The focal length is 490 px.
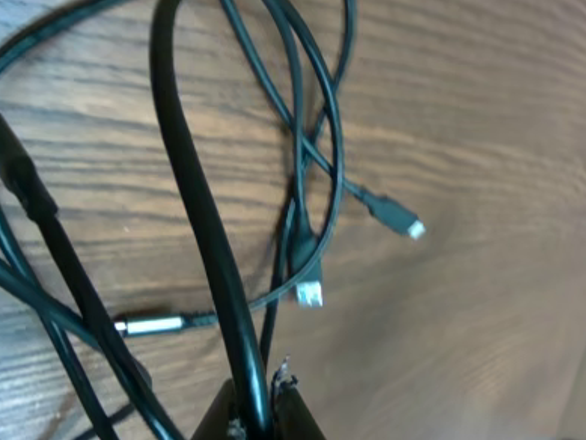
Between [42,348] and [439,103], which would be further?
[439,103]

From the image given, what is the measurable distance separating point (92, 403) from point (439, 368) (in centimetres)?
29.7

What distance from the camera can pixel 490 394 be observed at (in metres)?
0.498

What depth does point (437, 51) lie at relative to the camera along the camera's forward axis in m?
0.276

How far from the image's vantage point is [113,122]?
159 mm

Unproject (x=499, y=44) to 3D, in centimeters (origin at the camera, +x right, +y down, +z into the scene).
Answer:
(13.1, -11.2, 32.1)

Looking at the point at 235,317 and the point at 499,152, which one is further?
the point at 499,152

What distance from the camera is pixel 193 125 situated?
180 millimetres

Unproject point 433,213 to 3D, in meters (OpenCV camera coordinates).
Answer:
(0.089, -0.004, 0.320)

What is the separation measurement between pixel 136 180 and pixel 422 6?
6.92 inches

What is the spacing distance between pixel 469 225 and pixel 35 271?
0.297 m

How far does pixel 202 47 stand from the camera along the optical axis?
175mm

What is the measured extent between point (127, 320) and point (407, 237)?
184 millimetres

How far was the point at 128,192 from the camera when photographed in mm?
169

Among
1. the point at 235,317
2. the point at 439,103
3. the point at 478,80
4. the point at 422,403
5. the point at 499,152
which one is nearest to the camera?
the point at 235,317

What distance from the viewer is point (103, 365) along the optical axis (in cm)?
18.0

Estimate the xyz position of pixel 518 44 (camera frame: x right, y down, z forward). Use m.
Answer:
(0.151, -0.118, 0.339)

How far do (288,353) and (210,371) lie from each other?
5.0 centimetres

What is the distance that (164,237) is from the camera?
0.184 m

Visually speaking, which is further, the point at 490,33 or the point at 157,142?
the point at 490,33

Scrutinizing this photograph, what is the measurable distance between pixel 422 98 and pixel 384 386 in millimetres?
193

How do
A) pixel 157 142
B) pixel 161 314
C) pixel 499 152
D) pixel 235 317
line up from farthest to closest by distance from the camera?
pixel 499 152
pixel 161 314
pixel 157 142
pixel 235 317

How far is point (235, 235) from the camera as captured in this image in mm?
209
